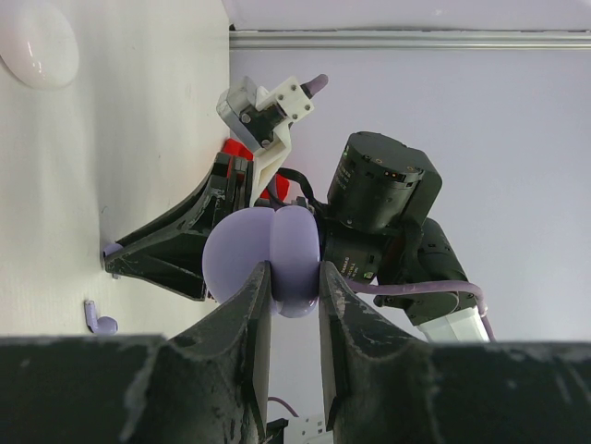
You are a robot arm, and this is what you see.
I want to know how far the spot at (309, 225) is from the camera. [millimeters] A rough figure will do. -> 146 millimeters
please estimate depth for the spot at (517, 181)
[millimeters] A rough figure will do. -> 836 millimeters
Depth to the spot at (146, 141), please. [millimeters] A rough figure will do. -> 353 millimeters
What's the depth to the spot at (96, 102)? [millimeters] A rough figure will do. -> 266 millimeters
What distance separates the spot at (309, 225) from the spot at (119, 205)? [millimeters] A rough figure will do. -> 220 millimeters
